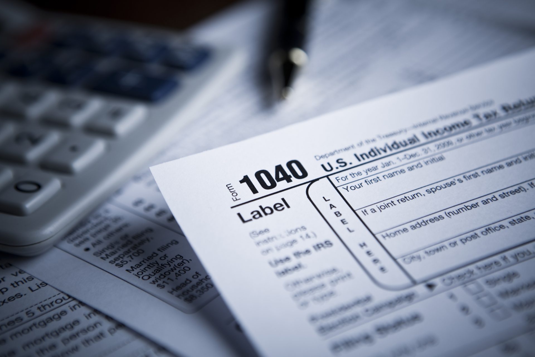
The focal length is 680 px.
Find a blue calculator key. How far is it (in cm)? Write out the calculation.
Location: (136, 86)
Endpoints: (97, 82), (175, 87)
Size in pixels = √((175 − 97)² + (87 − 82)²) = 78 px
Actual size ≈ 2.2 cm
Depth = focal length × actual size / size in pixels = 680 × 2.2 / 78 = 19.2 cm
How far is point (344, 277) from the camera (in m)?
0.133
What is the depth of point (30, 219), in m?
0.153
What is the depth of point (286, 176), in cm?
14.5
